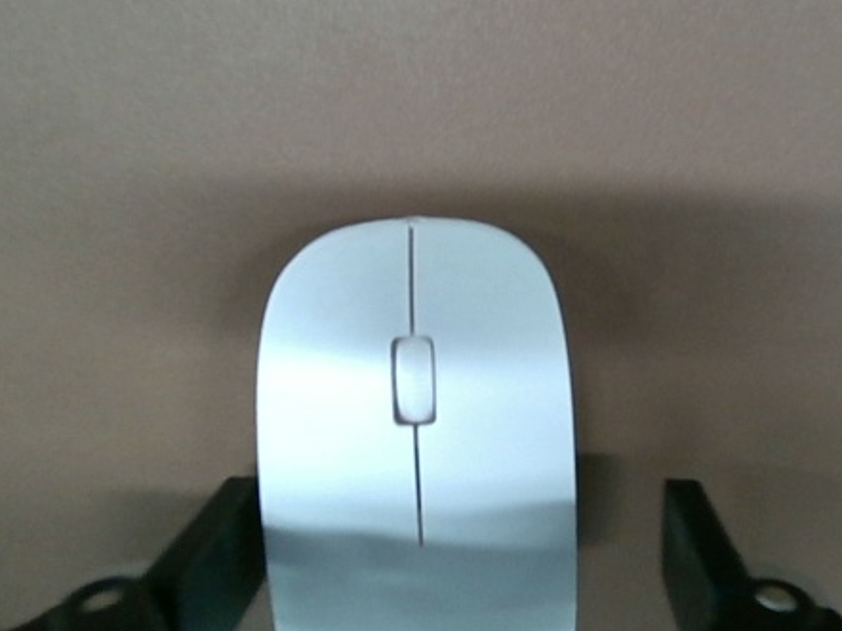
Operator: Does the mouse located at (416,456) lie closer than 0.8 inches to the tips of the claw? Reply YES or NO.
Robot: NO
